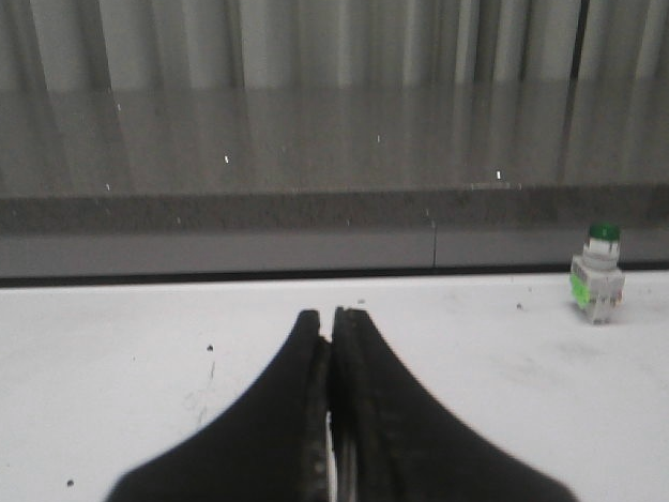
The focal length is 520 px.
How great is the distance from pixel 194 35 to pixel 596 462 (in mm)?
972

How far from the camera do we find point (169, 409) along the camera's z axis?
0.375 metres

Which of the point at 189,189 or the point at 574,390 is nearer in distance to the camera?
the point at 574,390

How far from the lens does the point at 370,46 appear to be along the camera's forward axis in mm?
1062

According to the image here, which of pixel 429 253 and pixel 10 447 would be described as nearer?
pixel 10 447

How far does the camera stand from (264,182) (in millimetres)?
522

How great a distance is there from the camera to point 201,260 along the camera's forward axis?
53.5cm

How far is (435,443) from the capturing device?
0.070m

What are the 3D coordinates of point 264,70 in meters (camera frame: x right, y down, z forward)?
(-0.140, -0.364, 1.044)

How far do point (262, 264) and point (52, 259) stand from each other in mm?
208

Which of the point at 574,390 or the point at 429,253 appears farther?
the point at 429,253

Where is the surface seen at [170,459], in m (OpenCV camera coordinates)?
(-0.020, 0.025, 0.065)

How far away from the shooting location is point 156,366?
0.418 metres

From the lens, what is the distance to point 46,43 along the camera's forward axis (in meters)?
0.993

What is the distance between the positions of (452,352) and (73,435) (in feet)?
0.914

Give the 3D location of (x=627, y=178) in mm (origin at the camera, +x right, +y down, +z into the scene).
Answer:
(283, -70, 507)

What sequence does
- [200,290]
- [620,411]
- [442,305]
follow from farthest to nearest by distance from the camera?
[200,290], [442,305], [620,411]

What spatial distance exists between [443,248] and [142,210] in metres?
0.298

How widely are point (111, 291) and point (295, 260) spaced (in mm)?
184

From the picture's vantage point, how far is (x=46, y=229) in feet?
1.677

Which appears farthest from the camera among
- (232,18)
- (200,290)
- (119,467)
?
(232,18)

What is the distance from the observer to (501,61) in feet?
3.437

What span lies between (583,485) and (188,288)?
0.375m
